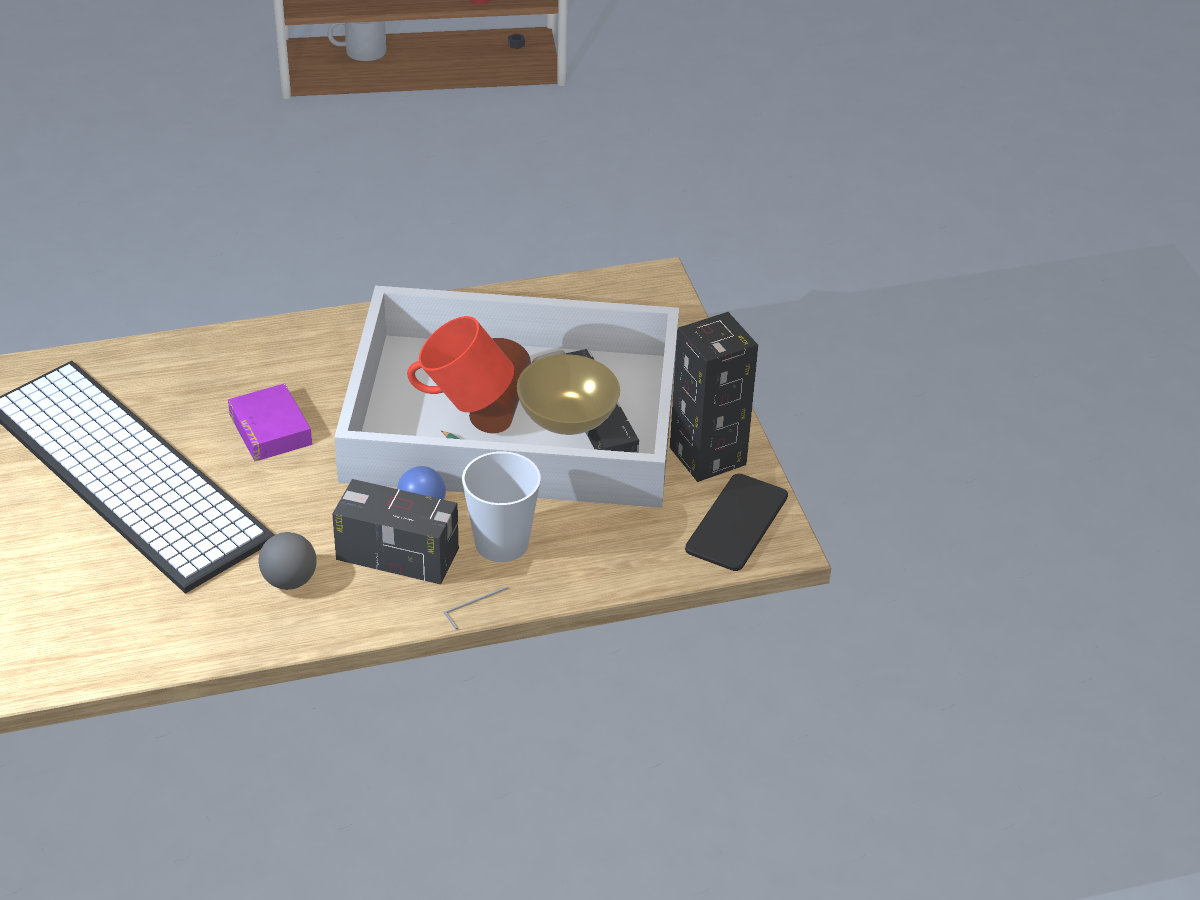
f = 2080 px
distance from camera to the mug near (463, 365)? 2.52m.
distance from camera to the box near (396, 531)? 2.40m.
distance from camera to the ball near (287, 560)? 2.38m.
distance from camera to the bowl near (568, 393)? 2.62m.
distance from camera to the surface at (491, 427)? 2.61m.
